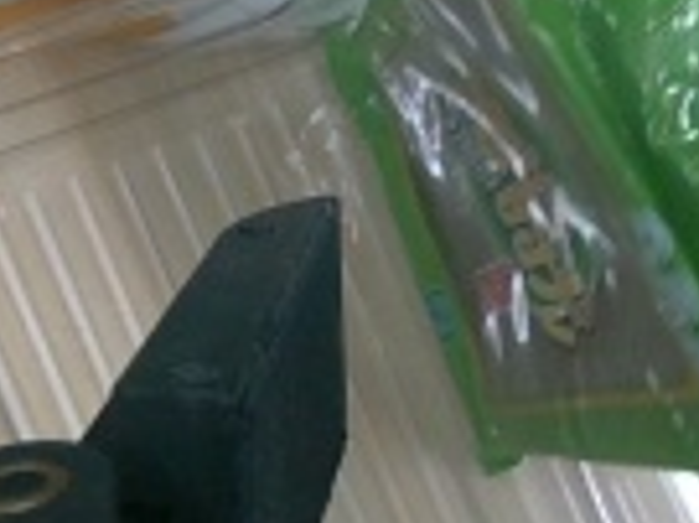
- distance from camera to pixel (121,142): 285 millimetres
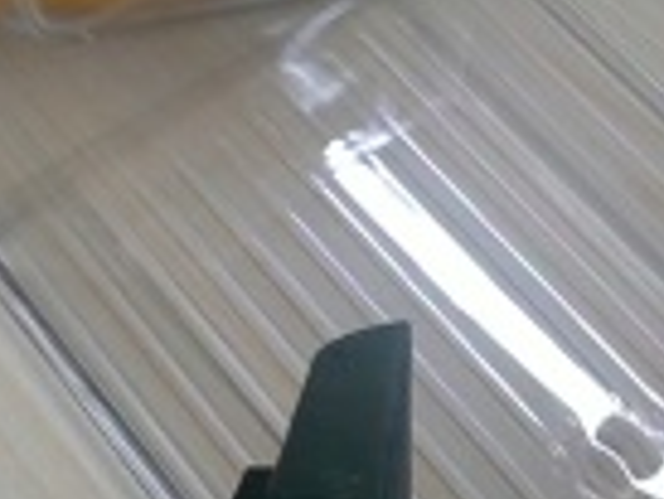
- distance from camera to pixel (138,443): 216 millimetres
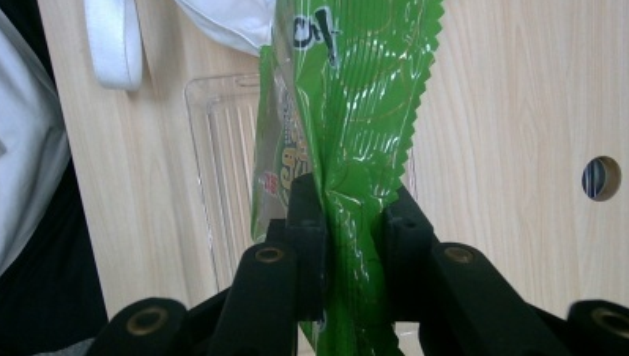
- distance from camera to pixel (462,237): 350 millimetres
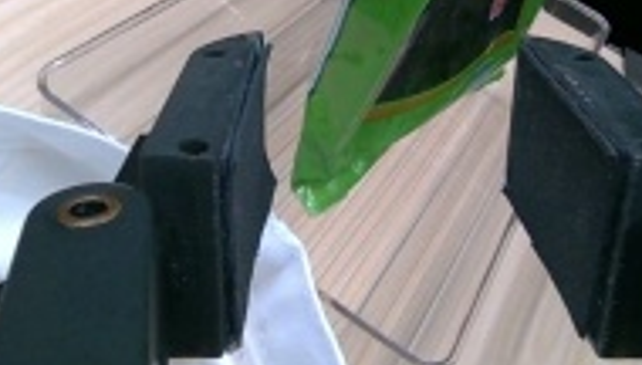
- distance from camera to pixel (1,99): 321 millimetres
